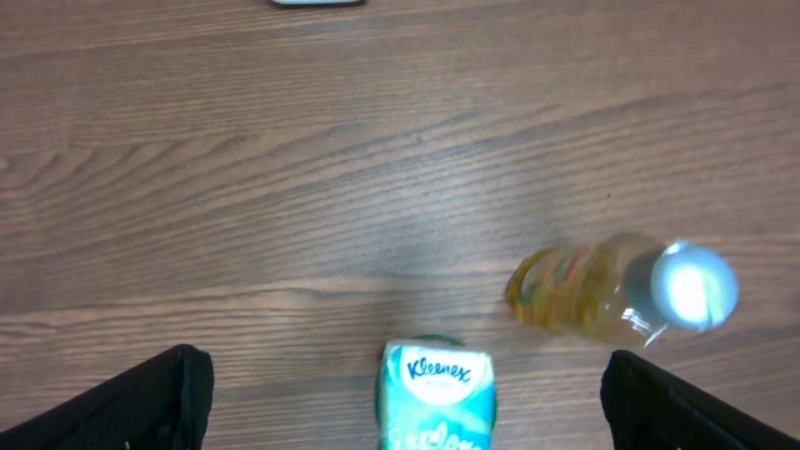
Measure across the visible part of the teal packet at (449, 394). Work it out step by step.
Physical size ≈ 5.5 cm
Endpoints: (376, 394), (494, 394)
Apparent size = 494 − 376 = 118 px
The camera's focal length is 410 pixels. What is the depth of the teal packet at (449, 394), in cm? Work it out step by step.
Distance = focal length × physical size ÷ apparent size = 410 × 5.5 ÷ 118 = 19.1 cm
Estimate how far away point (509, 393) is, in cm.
29.3
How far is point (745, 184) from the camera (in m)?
0.320
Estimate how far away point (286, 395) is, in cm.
29.0
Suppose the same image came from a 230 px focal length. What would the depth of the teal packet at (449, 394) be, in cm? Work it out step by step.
Distance = focal length × physical size ÷ apparent size = 230 × 5.5 ÷ 118 = 10.7 cm
